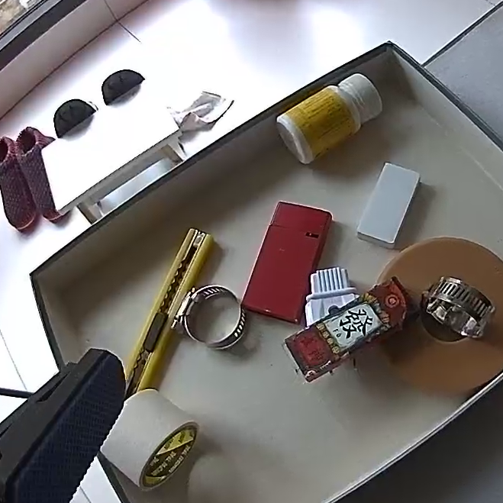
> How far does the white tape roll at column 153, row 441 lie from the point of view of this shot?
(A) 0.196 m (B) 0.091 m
A
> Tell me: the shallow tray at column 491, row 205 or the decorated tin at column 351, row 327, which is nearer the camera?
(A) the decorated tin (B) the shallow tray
A
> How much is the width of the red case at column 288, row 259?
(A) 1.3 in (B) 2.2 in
A
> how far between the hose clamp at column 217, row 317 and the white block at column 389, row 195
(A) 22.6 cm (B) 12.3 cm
B
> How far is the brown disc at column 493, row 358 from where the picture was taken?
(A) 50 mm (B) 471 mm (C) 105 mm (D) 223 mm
D
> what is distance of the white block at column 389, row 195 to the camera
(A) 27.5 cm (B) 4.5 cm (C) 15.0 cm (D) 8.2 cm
A
